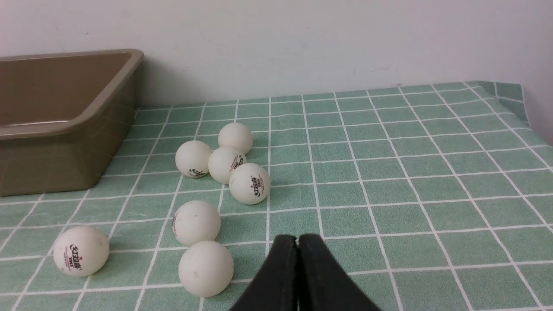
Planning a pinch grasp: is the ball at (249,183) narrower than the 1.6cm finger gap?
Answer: No.
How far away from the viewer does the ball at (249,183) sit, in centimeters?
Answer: ~36.1cm.
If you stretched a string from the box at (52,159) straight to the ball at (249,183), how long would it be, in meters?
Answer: ~0.199m.
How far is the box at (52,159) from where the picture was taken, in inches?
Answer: ~15.3in.
